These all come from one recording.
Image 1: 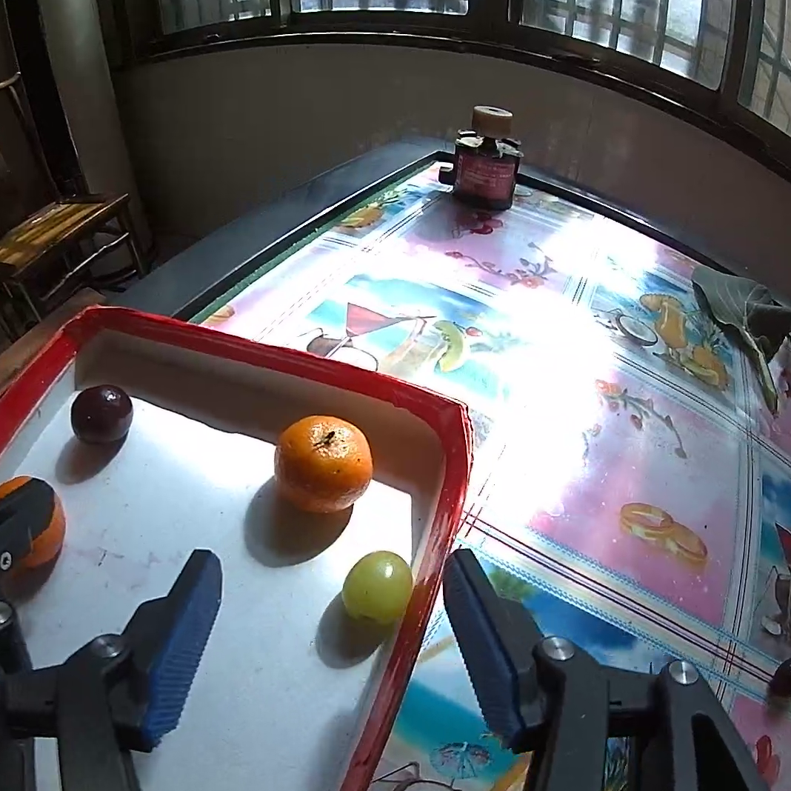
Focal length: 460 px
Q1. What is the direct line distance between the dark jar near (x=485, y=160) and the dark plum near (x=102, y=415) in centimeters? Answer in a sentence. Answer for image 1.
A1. The dark jar near (x=485, y=160) and the dark plum near (x=102, y=415) are 34.6 centimetres apart.

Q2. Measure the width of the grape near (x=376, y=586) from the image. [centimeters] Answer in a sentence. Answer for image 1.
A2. The width across the grape near (x=376, y=586) works out to 2.3 centimetres.

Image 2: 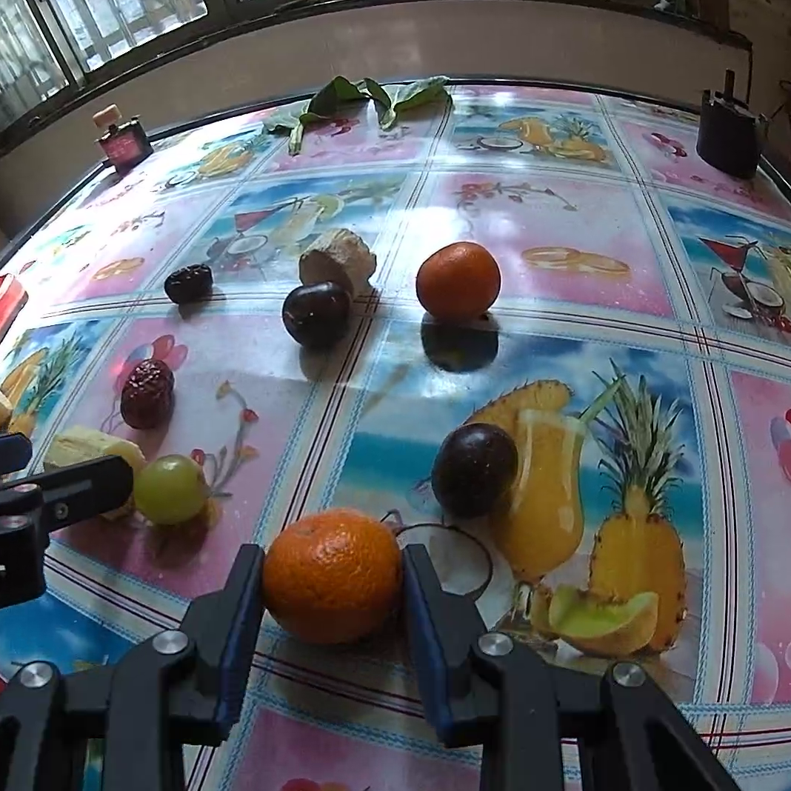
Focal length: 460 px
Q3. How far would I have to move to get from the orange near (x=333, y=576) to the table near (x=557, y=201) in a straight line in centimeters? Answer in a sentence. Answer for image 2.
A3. Taking depth into account, the orange near (x=333, y=576) and the table near (x=557, y=201) are 23.7 centimetres apart.

